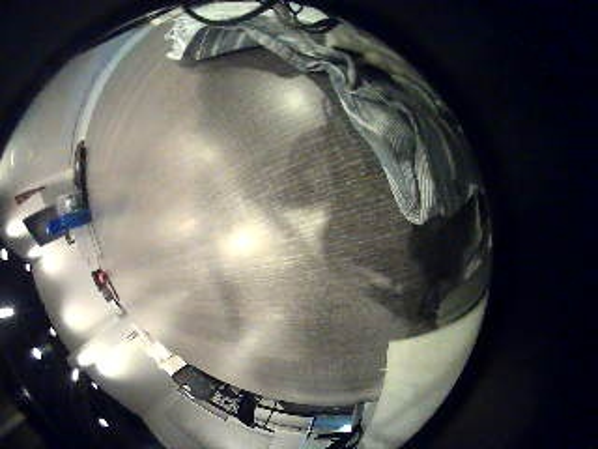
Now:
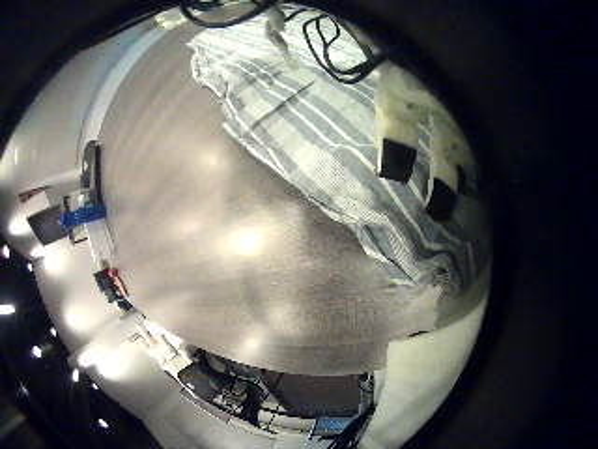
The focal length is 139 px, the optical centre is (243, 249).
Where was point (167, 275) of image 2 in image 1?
[144, 288]
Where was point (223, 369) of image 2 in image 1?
hidden
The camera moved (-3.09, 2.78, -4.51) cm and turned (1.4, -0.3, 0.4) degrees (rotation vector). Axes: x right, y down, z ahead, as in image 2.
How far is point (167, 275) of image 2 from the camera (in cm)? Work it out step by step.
Match in image 1: (144, 288)
Lens distortion: too large to triangulate
Depth ~ 29.1 cm
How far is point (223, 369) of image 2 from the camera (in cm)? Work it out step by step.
Match in image 1: hidden, so can't triangulate
Depth ~ 107.5 cm
